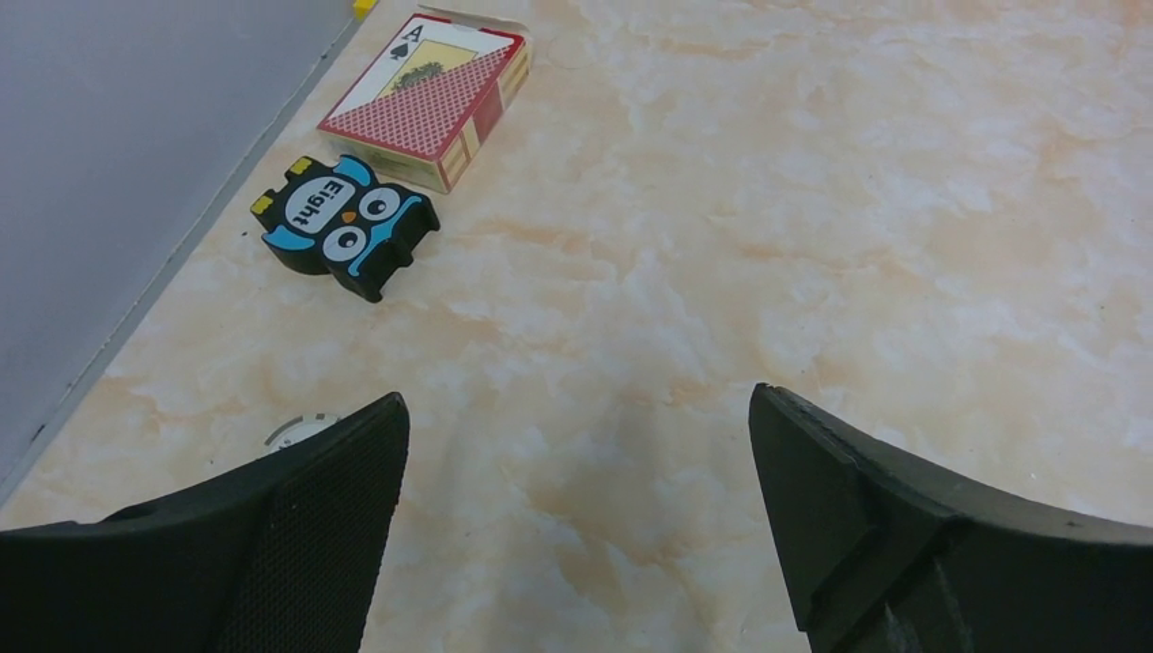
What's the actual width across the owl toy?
2.6 inches.
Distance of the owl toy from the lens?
9.5 inches.
